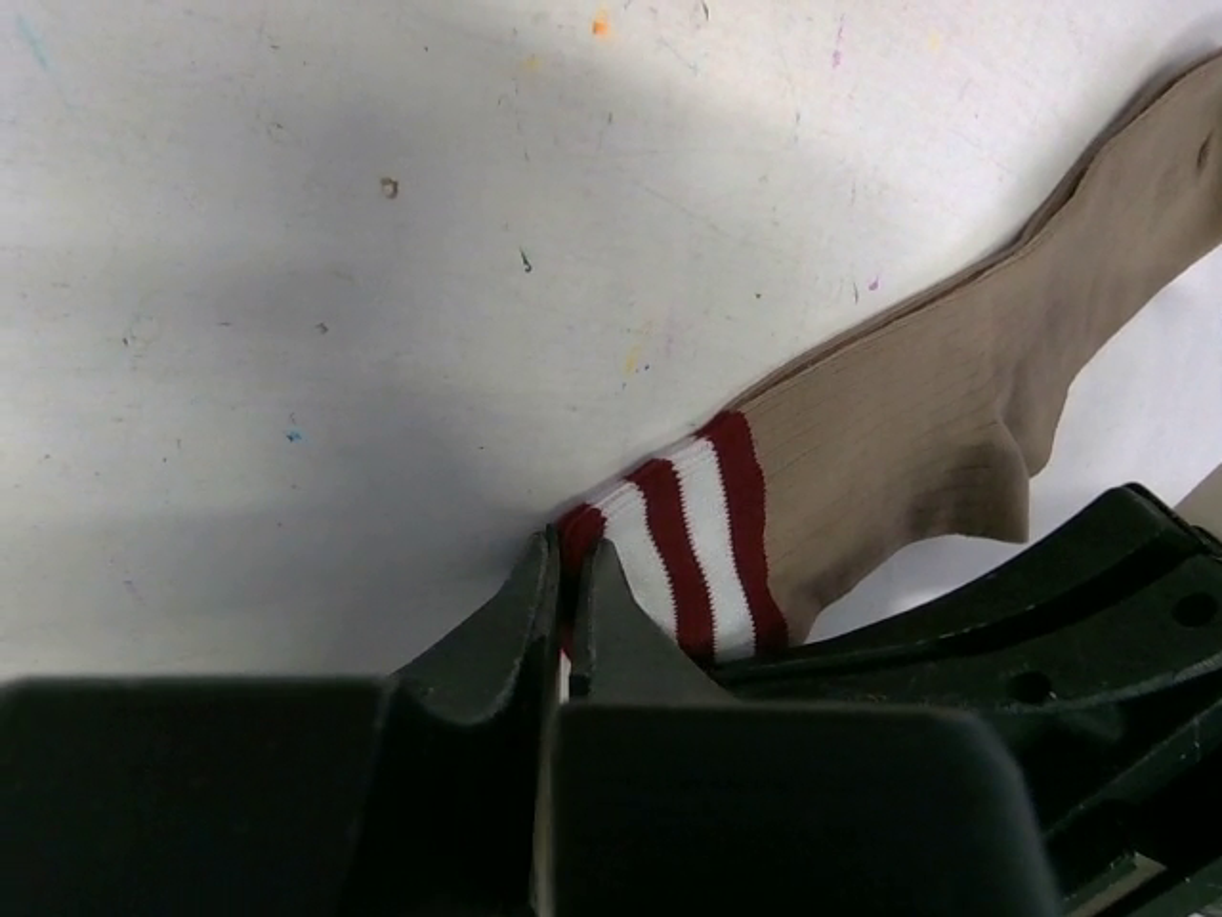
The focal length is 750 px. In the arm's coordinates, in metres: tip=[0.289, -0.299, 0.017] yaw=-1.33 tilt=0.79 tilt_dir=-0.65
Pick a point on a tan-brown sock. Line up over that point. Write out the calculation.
Tan-brown sock: pixel (919, 430)
Where the gripper would land: (560, 538)
Offset right in the image ≈ 0.122 m
Offset up in the image ≈ -0.002 m
Image right, in the arm's axes = (cos(yaw), sin(yaw)) = (cos(-1.33), sin(-1.33)) = (0.238, -0.971)
Image up, in the arm's axes = (-sin(yaw), cos(yaw)) = (0.971, 0.238)
Move = offset right * image right + offset up * image up = 0.122 * (0.238, -0.971) + (-0.002) * (0.971, 0.238) = (0.027, -0.119) m
New position = tip + move = (0.289, -0.299) + (0.027, -0.119) = (0.316, -0.418) m
Distance to move = sqrt(0.027^2 + (-0.119)^2) = 0.122 m
Lined up before the move (within 0.02 m)? 0.122 >= 0.02, so no
